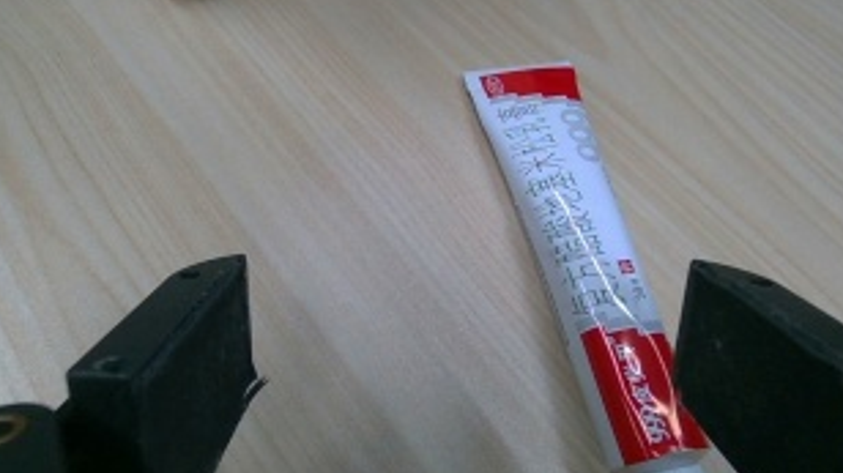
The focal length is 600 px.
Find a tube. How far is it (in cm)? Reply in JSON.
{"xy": [526, 99], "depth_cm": 17.2}
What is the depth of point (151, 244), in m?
0.14
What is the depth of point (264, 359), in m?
0.14
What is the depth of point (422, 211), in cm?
16.1
